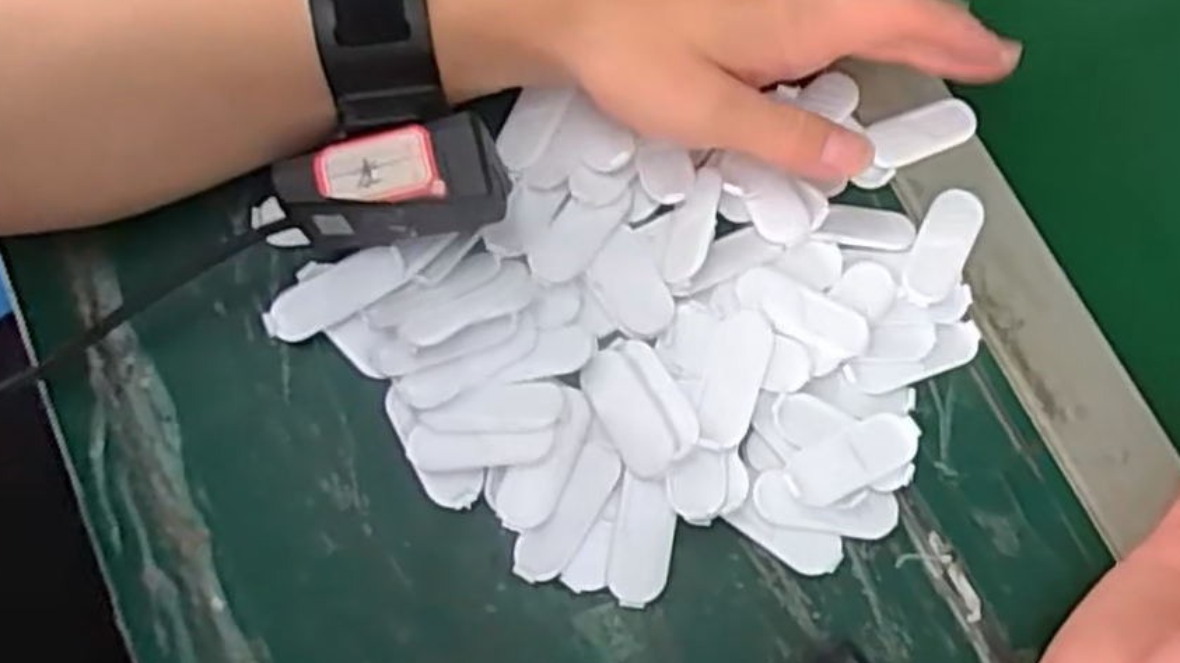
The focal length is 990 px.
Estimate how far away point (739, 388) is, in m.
0.330
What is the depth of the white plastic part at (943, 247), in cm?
36.1
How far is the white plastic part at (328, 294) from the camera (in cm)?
34.3
